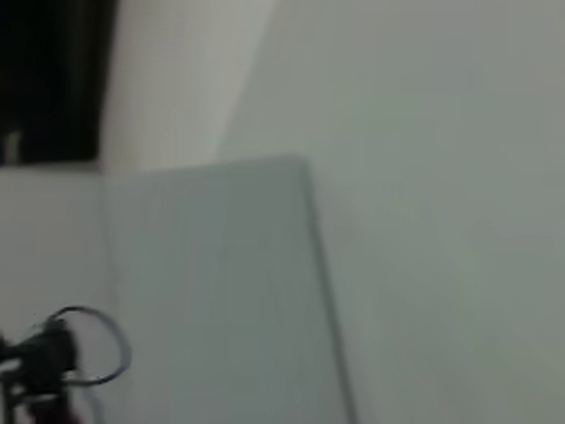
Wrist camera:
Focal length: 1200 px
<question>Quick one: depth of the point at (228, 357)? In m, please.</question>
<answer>About 2.189 meters</answer>
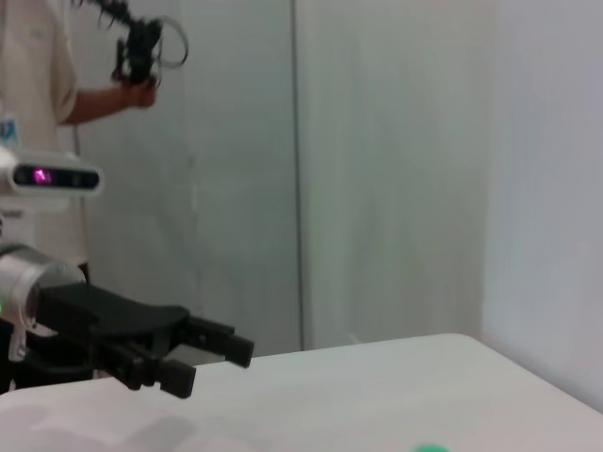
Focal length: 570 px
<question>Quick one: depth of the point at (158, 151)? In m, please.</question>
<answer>About 2.075 meters</answer>
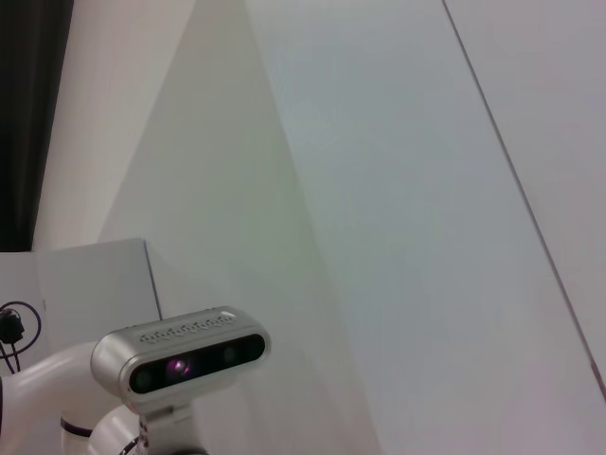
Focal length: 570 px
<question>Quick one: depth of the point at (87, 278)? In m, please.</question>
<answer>About 1.781 meters</answer>
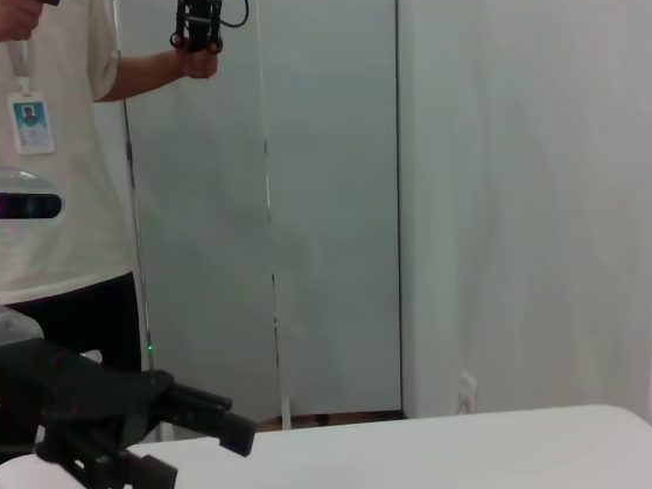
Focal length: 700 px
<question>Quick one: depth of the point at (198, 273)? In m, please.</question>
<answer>About 2.166 meters</answer>
